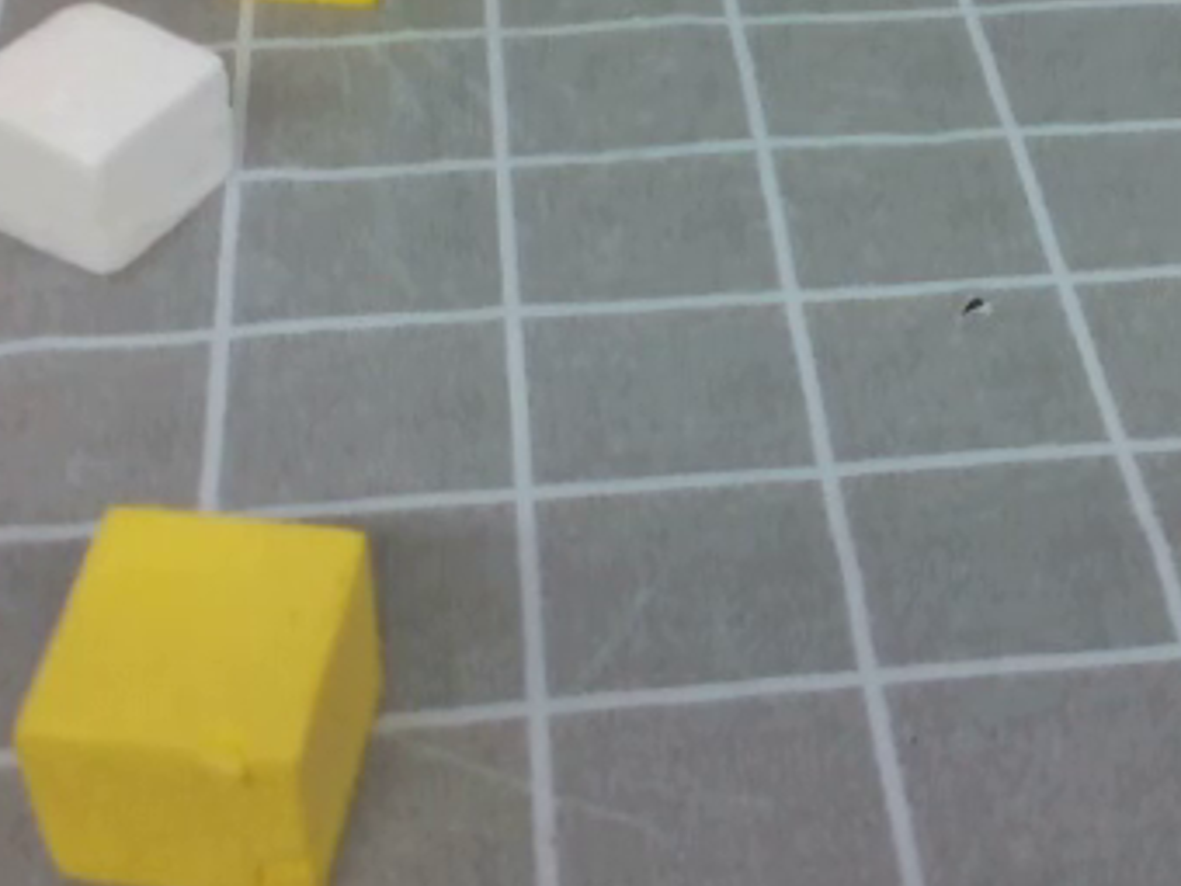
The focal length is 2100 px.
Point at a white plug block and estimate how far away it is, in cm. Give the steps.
Position in the image: (85, 133)
Opposite edges: (36, 244), (138, 23)
Size in the image = √((138 − 36)² + (244 − 23)²) = 243 px
Physical size ≈ 4.3 cm
Distance = focal length × physical size ÷ size in the image = 2100 × 4.3 ÷ 243 = 37.2 cm
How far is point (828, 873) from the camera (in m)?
0.293
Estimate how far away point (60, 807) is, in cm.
27.4
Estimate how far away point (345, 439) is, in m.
0.347
